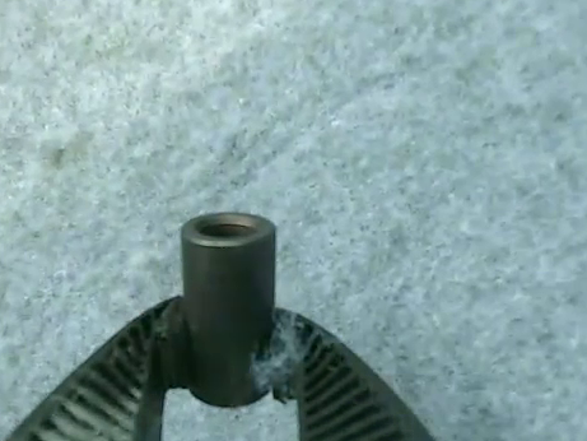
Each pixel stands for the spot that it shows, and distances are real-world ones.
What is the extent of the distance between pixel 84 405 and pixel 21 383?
0.096 meters

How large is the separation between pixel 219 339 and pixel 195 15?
105 millimetres

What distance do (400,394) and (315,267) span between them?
0.040 meters

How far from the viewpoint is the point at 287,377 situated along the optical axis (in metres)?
0.110

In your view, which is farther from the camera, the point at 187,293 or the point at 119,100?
the point at 119,100

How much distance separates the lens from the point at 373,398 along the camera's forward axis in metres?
0.097

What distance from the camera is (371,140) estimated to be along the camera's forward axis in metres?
0.158

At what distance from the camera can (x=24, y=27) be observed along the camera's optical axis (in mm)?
179

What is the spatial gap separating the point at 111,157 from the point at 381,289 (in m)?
0.088

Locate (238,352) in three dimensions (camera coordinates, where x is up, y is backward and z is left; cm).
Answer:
(-2.5, -10.9, 1.0)

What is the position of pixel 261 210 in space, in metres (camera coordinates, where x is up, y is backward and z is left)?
(0.003, -0.162, 0.009)

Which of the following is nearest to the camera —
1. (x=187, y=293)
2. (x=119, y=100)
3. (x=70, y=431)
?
(x=70, y=431)

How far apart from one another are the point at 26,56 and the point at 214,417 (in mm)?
125

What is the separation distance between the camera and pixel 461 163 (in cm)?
15.3

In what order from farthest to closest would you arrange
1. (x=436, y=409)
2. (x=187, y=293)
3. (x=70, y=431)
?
(x=436, y=409), (x=187, y=293), (x=70, y=431)

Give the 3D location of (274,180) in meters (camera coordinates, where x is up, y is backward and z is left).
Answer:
(0.011, -0.162, 0.005)

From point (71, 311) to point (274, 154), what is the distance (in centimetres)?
7.6

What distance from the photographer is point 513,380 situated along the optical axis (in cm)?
14.8

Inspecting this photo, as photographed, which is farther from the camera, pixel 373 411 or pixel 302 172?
pixel 302 172

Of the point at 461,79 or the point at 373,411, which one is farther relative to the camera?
the point at 461,79

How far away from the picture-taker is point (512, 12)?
0.154 m

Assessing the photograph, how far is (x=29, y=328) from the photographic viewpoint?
0.563 feet

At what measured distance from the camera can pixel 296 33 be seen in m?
0.164
